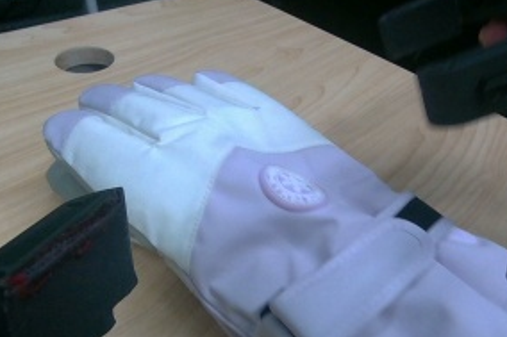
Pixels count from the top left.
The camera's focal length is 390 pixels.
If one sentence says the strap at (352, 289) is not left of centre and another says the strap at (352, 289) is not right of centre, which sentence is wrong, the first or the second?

The second

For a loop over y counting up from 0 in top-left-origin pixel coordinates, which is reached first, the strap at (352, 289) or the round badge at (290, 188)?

The round badge

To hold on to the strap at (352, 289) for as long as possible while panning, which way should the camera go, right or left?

Right

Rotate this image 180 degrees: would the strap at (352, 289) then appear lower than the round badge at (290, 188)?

No

